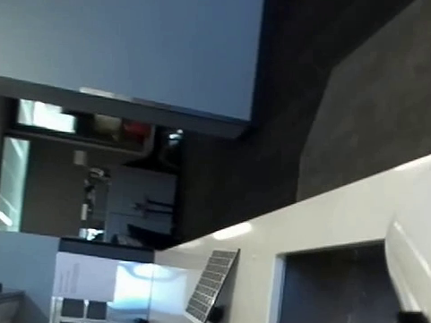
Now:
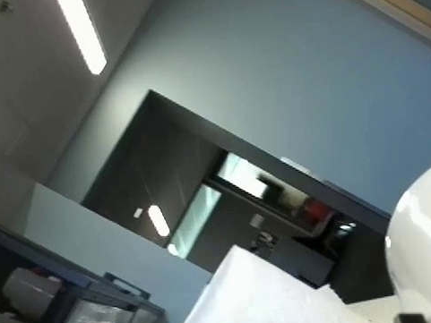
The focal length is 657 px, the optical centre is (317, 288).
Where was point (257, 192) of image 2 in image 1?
[68, 127]
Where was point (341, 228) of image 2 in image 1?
[170, 138]
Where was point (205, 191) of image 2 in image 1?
[11, 143]
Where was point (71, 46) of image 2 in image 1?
out of view
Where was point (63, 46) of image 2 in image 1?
out of view
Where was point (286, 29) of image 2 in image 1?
out of view
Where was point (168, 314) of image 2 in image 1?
[28, 294]
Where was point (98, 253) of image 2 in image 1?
out of view
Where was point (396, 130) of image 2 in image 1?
[188, 20]
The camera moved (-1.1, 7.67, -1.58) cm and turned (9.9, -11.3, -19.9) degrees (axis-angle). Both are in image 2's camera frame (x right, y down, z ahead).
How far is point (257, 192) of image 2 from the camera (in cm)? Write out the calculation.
In image 1: (68, 127)
Lens distortion: small
With the camera's turn undone = (68, 127) rotated by (-9.9, 11.3, 19.9) degrees = (256, 199)
Disparity in y = 199 − 192 = 7 px, too small to triangulate
Depth by eye ≈ 585.4 cm
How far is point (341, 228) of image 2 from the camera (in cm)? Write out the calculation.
In image 1: (170, 138)
Lens distortion: small
With the camera's turn undone = (170, 138) rotated by (-9.9, 11.3, 19.9) degrees = (340, 237)
Disparity in y = 237 − 228 = 9 px, too small to triangulate
Depth by eye ≈ 610.0 cm
